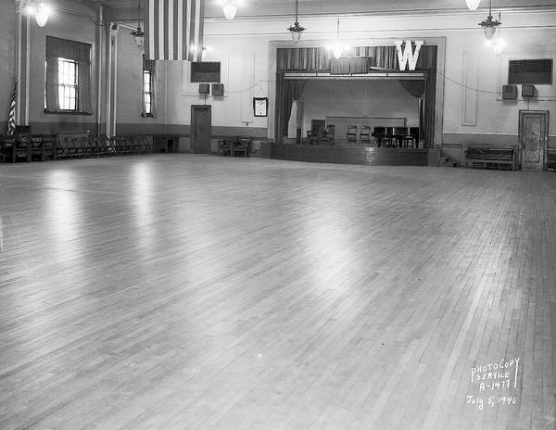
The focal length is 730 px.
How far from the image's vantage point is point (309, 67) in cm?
2138

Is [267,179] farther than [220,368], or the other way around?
[267,179]

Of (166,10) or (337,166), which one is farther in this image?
(337,166)

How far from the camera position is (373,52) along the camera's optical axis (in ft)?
67.1

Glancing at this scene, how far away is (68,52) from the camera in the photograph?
1916cm

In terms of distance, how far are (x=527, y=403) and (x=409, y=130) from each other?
748 inches

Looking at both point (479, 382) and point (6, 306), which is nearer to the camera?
point (479, 382)

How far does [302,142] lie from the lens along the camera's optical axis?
23781 millimetres

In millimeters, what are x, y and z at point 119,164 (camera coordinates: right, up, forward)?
(-3763, 1196, 17312)

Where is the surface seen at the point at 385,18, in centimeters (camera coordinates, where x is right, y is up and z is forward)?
(296, 541, 2008)

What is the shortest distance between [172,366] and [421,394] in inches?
44.7

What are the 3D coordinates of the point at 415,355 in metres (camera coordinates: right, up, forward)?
(0.68, -0.70, 3.62)

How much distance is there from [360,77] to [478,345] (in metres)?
18.0

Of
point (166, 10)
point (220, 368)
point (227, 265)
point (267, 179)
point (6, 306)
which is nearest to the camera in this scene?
point (220, 368)

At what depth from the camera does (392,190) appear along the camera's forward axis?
12414 mm

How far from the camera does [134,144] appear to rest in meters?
22.1

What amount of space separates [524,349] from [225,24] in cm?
1979

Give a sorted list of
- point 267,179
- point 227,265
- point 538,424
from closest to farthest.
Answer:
point 538,424 → point 227,265 → point 267,179

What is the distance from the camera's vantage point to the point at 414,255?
645 cm

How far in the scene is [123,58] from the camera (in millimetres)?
21438

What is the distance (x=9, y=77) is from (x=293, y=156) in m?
7.90

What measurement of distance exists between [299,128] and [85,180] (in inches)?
487

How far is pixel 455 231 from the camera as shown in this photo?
7992 mm
